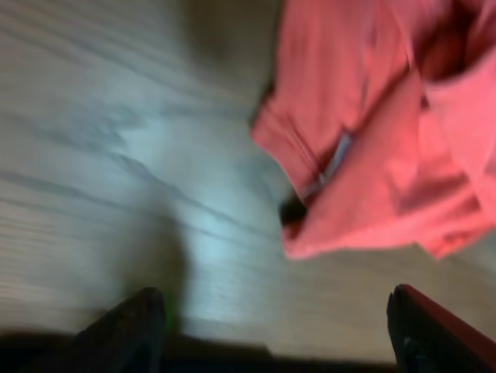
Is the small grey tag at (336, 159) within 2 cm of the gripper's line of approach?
No
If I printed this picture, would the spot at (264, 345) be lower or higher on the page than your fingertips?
Lower
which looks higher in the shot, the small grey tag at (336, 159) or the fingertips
The small grey tag at (336, 159)
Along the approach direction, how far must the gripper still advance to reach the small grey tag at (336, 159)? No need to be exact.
0.13 m
